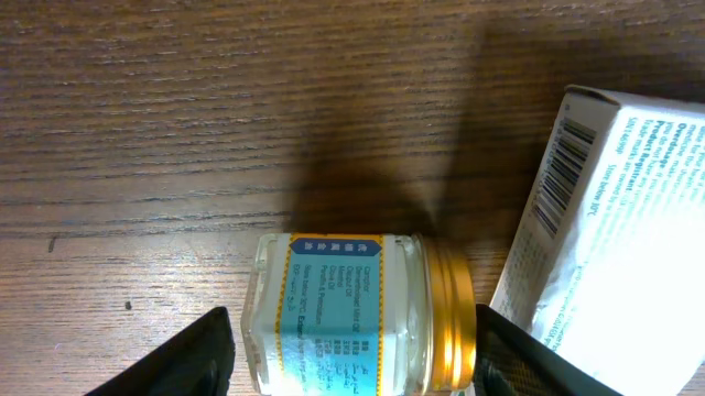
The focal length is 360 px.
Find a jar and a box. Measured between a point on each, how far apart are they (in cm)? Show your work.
Jar: at (358, 320), depth ≈ 7.7 cm
Box: at (600, 286), depth ≈ 8.2 cm
Offset across the image ≈ 5.7 cm
Depth offset = 8.2 − 7.7 = 0.5 cm
Straight-line distance = √(offset across the image² + depth offset²) = √(5.7² + 0.5²) = 5.7 cm
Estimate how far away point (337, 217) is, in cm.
10.9
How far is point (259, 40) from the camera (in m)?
0.090
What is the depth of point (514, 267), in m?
0.104
